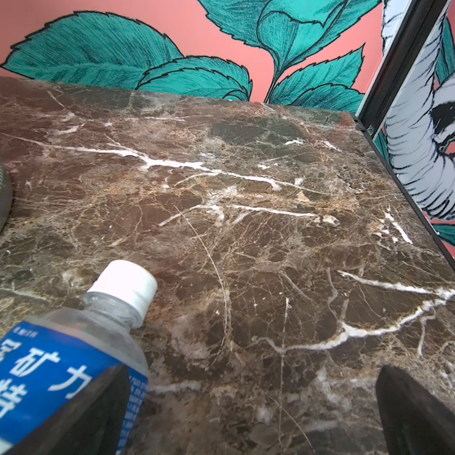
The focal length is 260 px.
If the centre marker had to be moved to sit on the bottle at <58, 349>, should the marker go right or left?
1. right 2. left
2. left
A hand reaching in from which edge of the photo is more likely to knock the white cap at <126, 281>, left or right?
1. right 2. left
2. left
